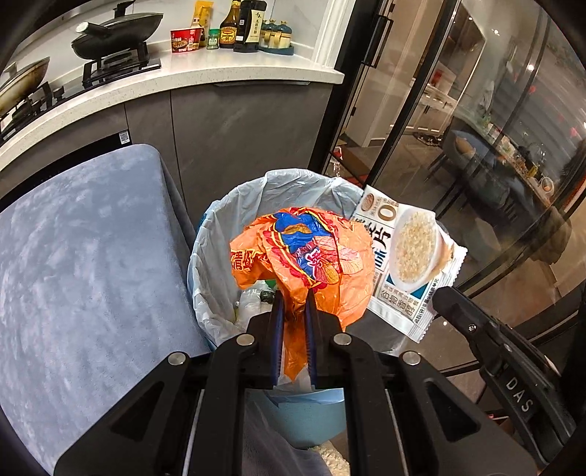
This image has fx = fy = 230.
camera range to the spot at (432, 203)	56.6 cm
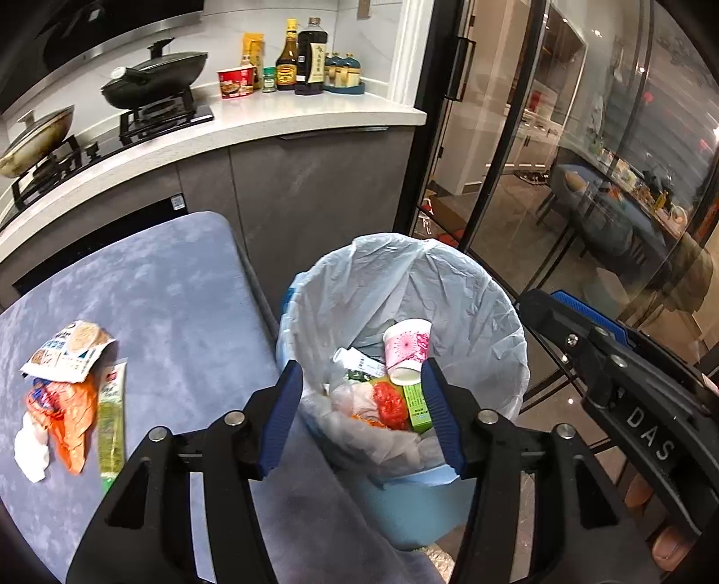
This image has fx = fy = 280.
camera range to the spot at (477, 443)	6.8 cm
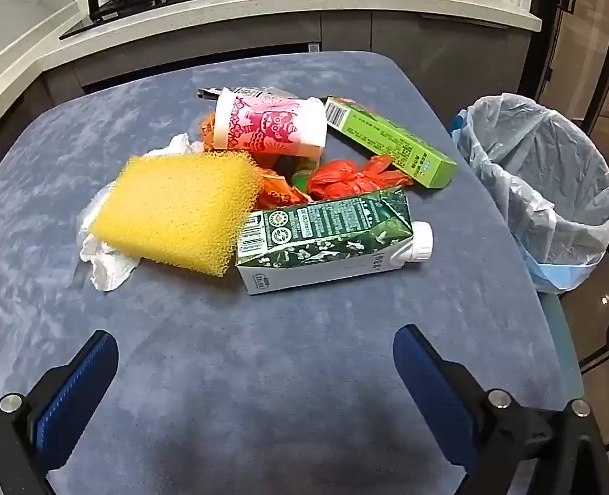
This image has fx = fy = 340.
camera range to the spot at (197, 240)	19.4 cm
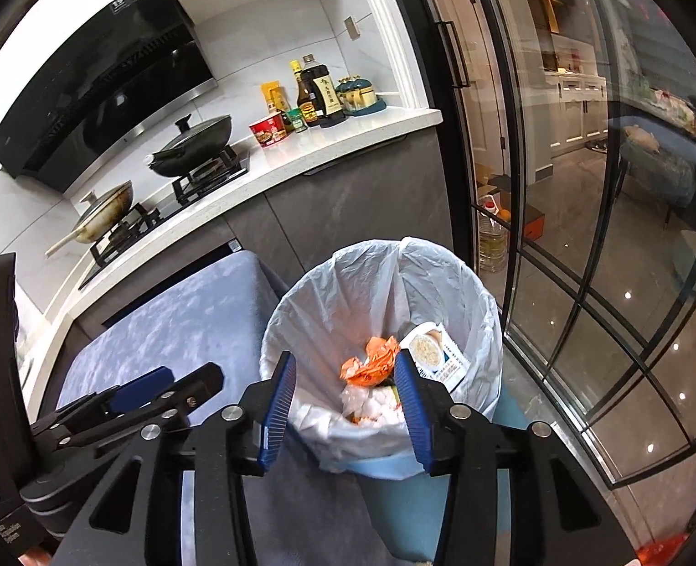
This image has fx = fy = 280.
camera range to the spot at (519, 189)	55.7 cm
